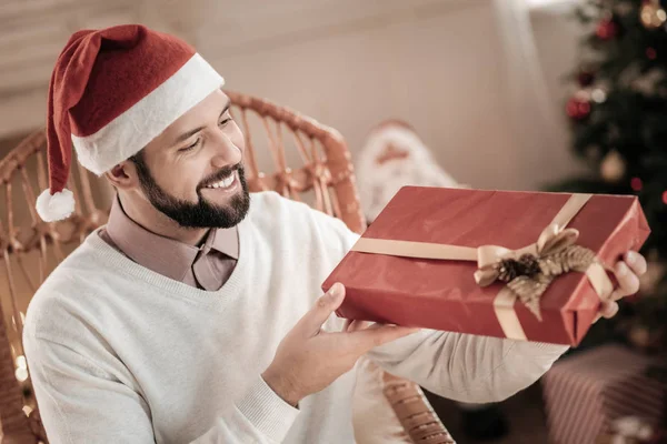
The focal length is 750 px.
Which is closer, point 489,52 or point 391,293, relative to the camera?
point 391,293

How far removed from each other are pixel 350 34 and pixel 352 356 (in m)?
1.89

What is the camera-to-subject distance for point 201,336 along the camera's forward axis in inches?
47.6

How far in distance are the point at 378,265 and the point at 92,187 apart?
6.24 feet

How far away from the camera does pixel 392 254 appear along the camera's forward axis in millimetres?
1007

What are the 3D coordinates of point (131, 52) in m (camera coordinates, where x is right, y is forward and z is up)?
(-0.30, 1.14, 0.26)

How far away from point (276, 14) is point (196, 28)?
0.28m

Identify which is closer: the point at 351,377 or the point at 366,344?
the point at 366,344

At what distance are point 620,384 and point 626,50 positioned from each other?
99cm

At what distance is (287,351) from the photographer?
1.02 m

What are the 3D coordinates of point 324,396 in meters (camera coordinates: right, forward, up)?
(-0.02, 1.31, -0.31)

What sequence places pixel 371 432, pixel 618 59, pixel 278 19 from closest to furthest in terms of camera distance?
1. pixel 371 432
2. pixel 618 59
3. pixel 278 19

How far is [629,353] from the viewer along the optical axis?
2.45 m

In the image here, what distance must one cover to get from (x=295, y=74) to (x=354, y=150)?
0.34 metres

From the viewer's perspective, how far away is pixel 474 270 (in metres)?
0.92

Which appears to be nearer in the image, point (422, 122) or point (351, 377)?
point (351, 377)

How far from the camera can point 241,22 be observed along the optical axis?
262 cm

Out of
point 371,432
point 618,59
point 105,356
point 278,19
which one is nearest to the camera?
point 105,356

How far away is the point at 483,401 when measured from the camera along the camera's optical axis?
121cm

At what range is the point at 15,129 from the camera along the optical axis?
2.52 m

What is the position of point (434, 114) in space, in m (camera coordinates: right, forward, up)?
(0.37, 2.75, 0.39)

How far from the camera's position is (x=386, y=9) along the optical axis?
8.75 feet

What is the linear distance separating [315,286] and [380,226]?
1.00ft
